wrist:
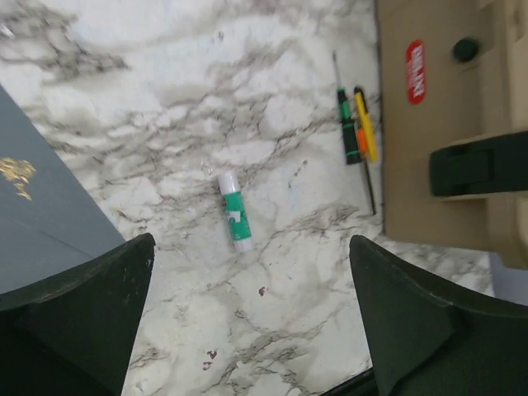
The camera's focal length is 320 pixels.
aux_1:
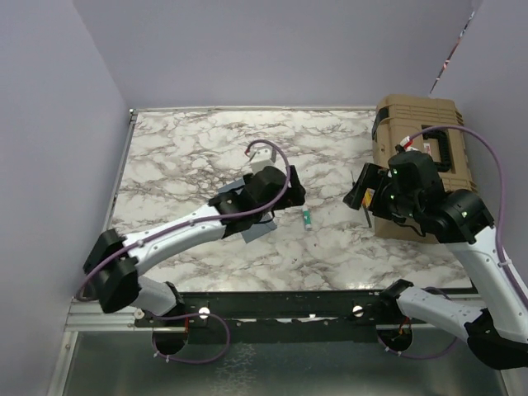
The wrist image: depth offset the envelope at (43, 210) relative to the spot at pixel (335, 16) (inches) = -6.6
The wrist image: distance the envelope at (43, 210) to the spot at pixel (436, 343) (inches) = 11.3
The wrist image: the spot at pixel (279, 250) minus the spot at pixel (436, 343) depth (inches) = 11.3
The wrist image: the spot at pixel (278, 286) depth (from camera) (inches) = 14.2
